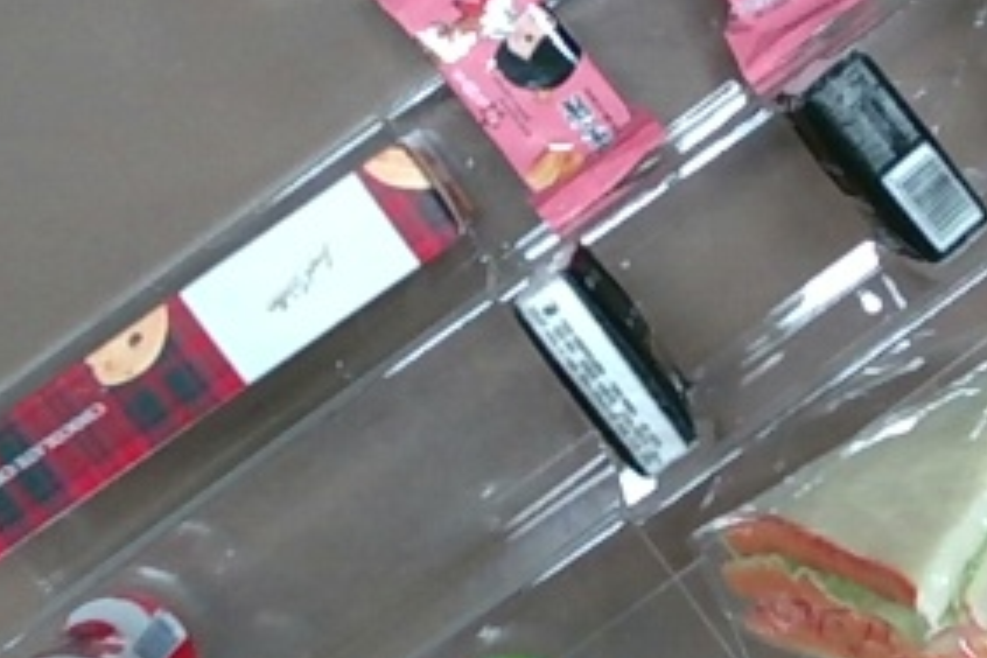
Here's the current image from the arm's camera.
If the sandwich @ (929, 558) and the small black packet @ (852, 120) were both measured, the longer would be the sandwich.
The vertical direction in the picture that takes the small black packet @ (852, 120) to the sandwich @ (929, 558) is down.
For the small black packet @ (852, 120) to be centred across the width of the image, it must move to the left.
